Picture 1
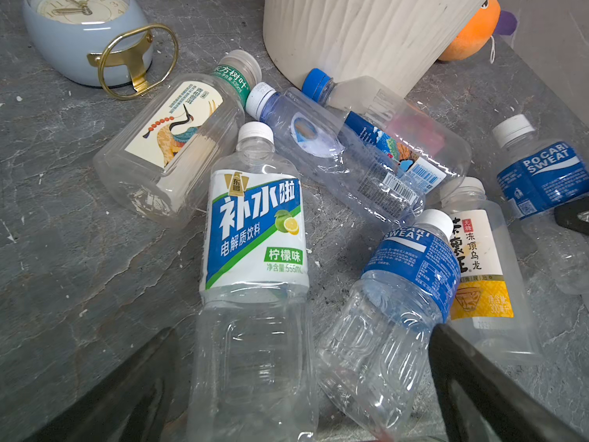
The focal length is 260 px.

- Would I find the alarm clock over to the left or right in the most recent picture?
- left
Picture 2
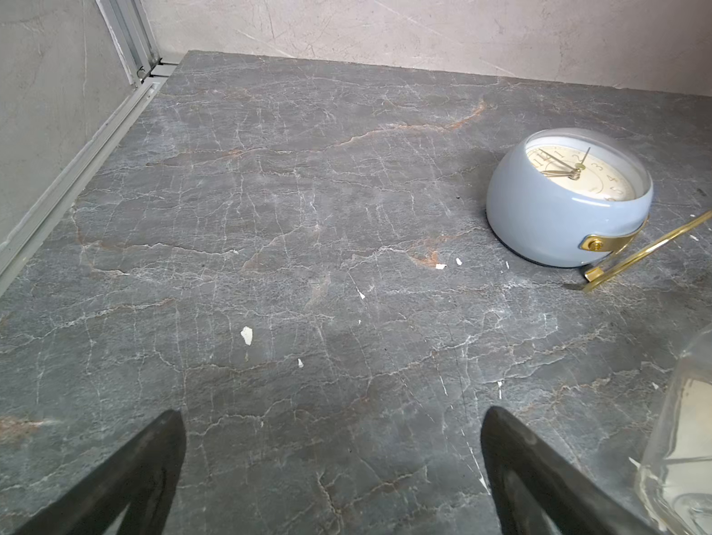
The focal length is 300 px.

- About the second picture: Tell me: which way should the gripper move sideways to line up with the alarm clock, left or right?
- right
